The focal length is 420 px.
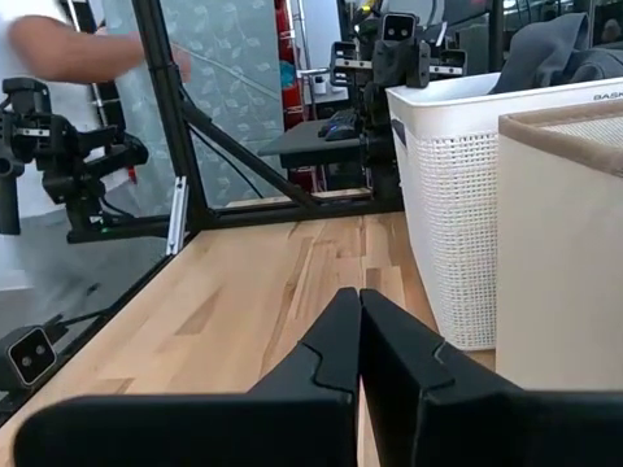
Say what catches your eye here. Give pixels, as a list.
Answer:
- person [43, 38]

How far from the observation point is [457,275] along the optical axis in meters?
0.333

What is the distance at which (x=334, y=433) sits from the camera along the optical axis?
0.112 ft

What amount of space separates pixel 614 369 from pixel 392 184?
1.911 ft

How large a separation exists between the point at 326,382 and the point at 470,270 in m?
0.296

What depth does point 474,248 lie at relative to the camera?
32.1 cm

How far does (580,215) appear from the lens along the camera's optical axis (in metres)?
0.172

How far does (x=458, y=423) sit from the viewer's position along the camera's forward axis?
4.8 centimetres

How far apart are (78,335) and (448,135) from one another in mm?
447

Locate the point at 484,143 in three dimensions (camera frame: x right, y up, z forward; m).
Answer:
(0.119, 0.062, 0.286)

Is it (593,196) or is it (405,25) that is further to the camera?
(405,25)

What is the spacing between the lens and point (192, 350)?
0.431 metres

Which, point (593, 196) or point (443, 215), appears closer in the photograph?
point (593, 196)

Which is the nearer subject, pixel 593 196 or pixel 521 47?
pixel 593 196

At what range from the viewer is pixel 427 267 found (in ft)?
1.297

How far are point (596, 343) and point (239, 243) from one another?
58.4cm

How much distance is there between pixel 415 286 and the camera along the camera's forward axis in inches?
19.00

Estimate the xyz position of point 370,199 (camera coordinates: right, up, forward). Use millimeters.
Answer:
(106, 61, 754)
